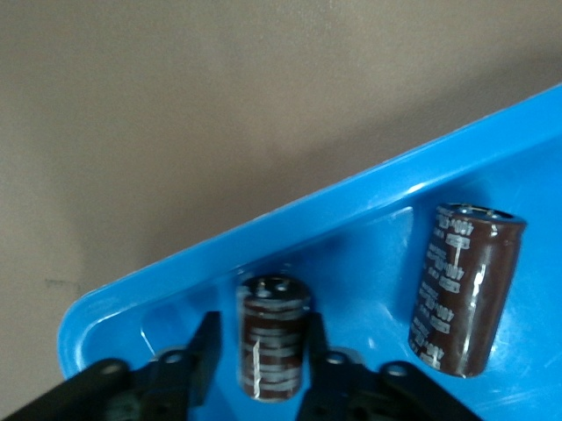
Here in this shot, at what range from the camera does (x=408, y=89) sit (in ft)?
0.44

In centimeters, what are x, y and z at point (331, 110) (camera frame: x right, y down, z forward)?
(2.0, -4.3, 14.1)

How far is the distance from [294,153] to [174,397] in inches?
3.94

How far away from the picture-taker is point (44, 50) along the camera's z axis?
0.15 m

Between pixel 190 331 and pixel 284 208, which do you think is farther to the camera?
pixel 190 331

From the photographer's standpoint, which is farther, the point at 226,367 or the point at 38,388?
the point at 38,388

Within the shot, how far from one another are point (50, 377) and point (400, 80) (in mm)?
242

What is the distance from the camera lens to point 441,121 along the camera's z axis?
0.14 meters

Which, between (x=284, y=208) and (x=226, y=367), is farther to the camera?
(x=226, y=367)

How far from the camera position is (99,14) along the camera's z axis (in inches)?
5.69

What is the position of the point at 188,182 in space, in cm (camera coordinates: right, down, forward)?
(-4.4, -1.4, 15.7)

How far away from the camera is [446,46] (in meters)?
0.13

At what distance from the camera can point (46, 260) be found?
0.18 meters

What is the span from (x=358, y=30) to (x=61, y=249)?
176 millimetres

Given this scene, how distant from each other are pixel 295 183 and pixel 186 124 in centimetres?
5.5

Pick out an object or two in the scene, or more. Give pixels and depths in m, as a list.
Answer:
- brown capacitor (271, 338): 0.132 m

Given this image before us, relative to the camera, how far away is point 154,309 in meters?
0.17

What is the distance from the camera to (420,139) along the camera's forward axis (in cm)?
13.8
